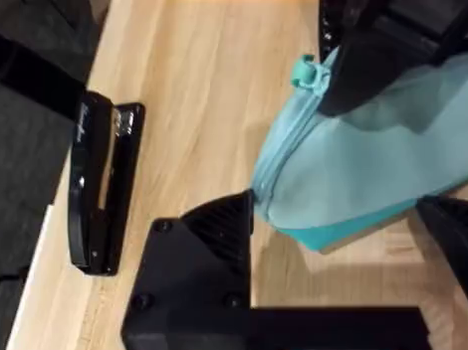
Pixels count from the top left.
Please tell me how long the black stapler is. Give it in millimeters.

169

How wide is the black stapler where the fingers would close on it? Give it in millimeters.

60

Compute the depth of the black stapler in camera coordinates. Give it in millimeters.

354

